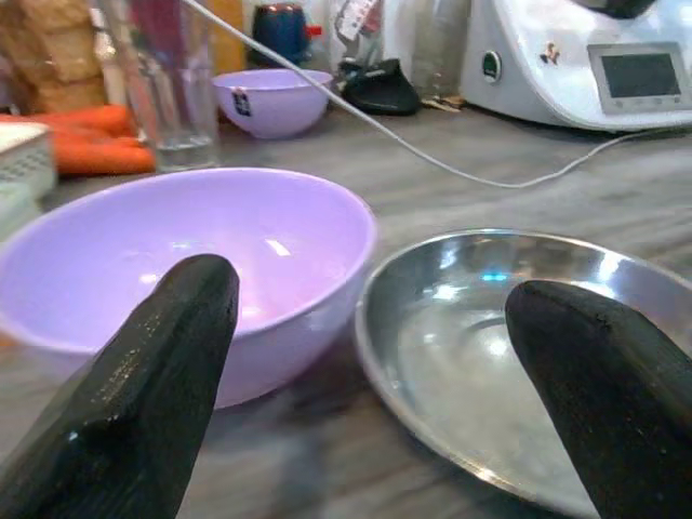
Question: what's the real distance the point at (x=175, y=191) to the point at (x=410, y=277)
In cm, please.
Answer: roughly 12.4cm

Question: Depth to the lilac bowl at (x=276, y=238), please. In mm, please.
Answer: roughly 221mm

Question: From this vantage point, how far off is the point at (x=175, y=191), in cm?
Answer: roughly 22.0cm

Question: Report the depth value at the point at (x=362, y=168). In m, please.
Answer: roughly 0.420m

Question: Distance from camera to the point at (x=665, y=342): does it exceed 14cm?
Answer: no

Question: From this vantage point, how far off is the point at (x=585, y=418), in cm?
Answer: roughly 7.6cm

